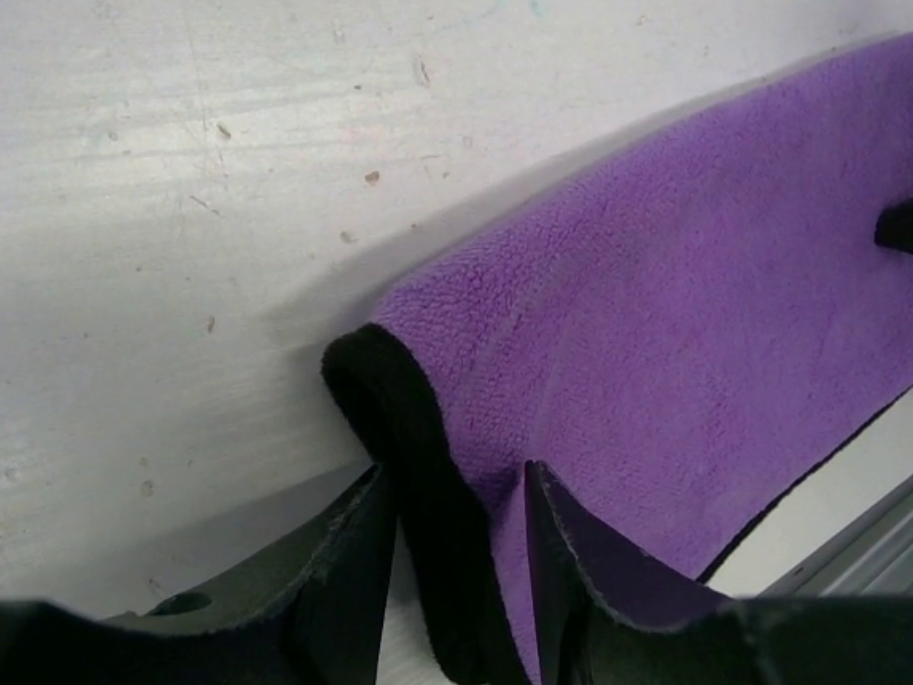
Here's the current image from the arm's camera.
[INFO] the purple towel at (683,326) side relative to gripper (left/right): right
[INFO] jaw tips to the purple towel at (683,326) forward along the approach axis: 6.0 centimetres
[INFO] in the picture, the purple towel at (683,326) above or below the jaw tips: above
